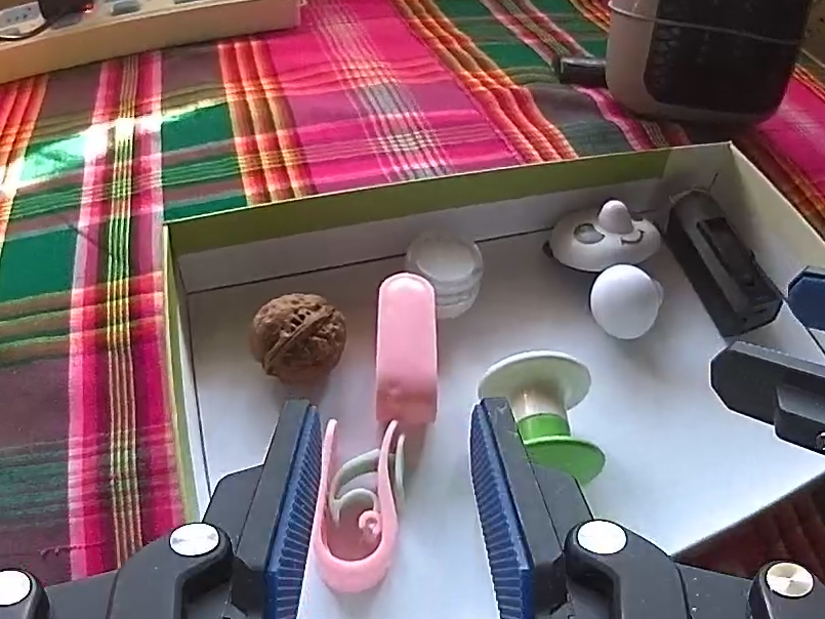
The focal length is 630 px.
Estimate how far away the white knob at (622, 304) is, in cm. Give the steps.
True span ≈ 2.5 cm
Opposite edges: (608, 334), (641, 268)
Span in the image = √((641 - 608)² + (334 - 268)²) = 74 px
Depth = focal length · true span / span in the image = 630 · 2.5 / 74 = 21.3 cm
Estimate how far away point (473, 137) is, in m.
0.302
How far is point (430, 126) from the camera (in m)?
0.306
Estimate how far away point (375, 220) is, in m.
0.223
